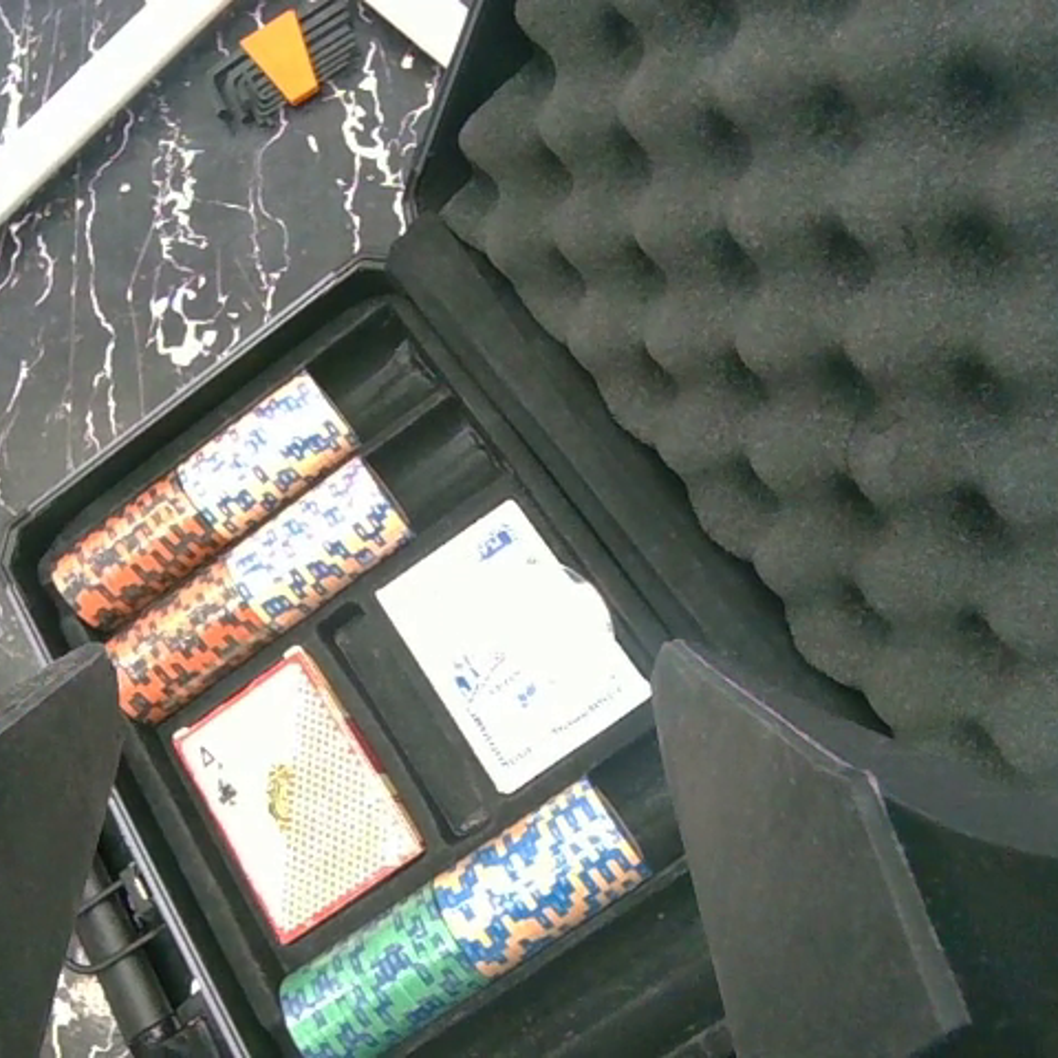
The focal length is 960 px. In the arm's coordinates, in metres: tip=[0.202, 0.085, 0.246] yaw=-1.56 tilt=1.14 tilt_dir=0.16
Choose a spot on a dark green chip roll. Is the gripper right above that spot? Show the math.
Dark green chip roll: pixel (389, 979)
Where the gripper would land: (561, 725)
Gap right in the image: about -0.060 m
Gap up in the image: about -0.084 m
Image right, in the arm's axes = (cos(yaw), sin(yaw)) = (cos(-1.56), sin(-1.56)) = (0.011, -1.000)
Image up, in the arm's axes = (-sin(yaw), cos(yaw)) = (1.000, 0.011)
Move = gap right * image right + gap up * image up = -0.060 * (0.011, -1.000) + (-0.084) * (1.000, 0.011) = (-0.085, 0.059) m
Target = tip + move = (0.202, 0.085) + (-0.085, 0.059) = (0.117, 0.144) m
Distance to move = sqrt((-0.085)^2 + 0.059^2) = 0.103 m
Lined up (within 0.02 m)? 0.103 >= 0.02, so no
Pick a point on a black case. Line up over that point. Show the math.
Black case: pixel (435, 362)
Where the gripper would land: (561, 725)
Gap right in the image: about -0.041 m
Gap up in the image: about 0.139 m
Image right, in the arm's axes = (cos(yaw), sin(yaw)) = (cos(-1.56), sin(-1.56)) = (0.011, -1.000)
Image up, in the arm's axes = (-sin(yaw), cos(yaw)) = (1.000, 0.011)
Move = gap right * image right + gap up * image up = -0.041 * (0.011, -1.000) + 0.139 * (1.000, 0.011) = (0.139, 0.043) m
Target = tip + move = (0.202, 0.085) + (0.139, 0.043) = (0.341, 0.128) m
Distance to move = sqrt(0.139^2 + 0.043^2) = 0.145 m
Lined up to begin with (within 0.02 m)? 0.145 >= 0.02, so no
